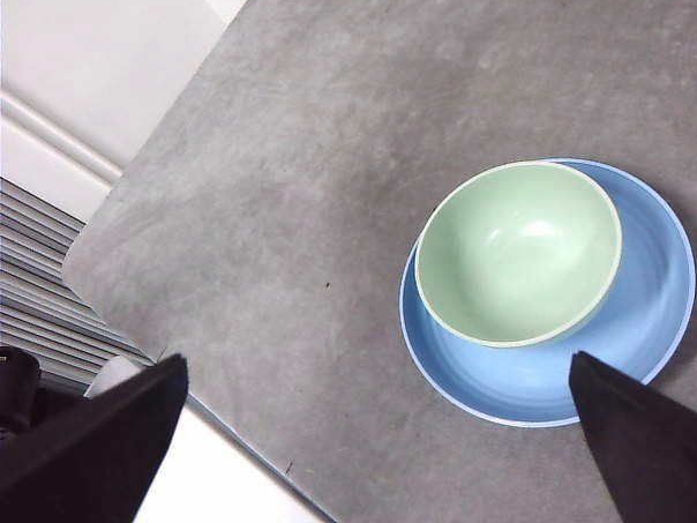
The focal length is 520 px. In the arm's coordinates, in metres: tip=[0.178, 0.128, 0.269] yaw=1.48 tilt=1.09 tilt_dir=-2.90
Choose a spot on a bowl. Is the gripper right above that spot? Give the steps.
Bowl: at (518, 253)
Where the gripper would land: (607, 518)
Offset right in the image ≈ -0.018 m
Offset up in the image ≈ 0.179 m
Image right, in the arm's axes = (cos(yaw), sin(yaw)) = (cos(1.48), sin(1.48)) = (0.091, 0.996)
Image up, in the arm's axes = (-sin(yaw), cos(yaw)) = (-0.996, 0.091)
Move = offset right × image right + offset up × image up = -0.018 × (0.091, 0.996) + 0.179 × (-0.996, 0.091) = (-0.180, -0.002) m
New position = tip + move = (0.178, 0.128) + (-0.180, -0.002) = (-0.002, 0.126) m
Distance to move = √((-0.180)² + (-0.002)²) = 0.180 m
Lined up (within 0.02 m)? 0.180 ≥ 0.02, so no
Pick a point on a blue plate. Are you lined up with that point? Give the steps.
Blue plate: at (646, 350)
Where the gripper would land: (607, 518)
Offset right in the image ≈ 0.046 m
Offset up in the image ≈ 0.087 m
Image right, in the arm's axes = (cos(yaw), sin(yaw)) = (cos(1.48), sin(1.48)) = (0.091, 0.996)
Image up, in the arm's axes = (-sin(yaw), cos(yaw)) = (-0.996, 0.091)
Move = offset right × image right + offset up × image up = 0.046 × (0.091, 0.996) + 0.087 × (-0.996, 0.091) = (-0.082, 0.054) m
New position = tip + move = (0.178, 0.128) + (-0.082, 0.054) = (0.096, 0.182) m
Distance to move = √((-0.082)² + 0.054²) = 0.098 m
Lined up (within 0.02 m)? 0.098 ≥ 0.02, so no
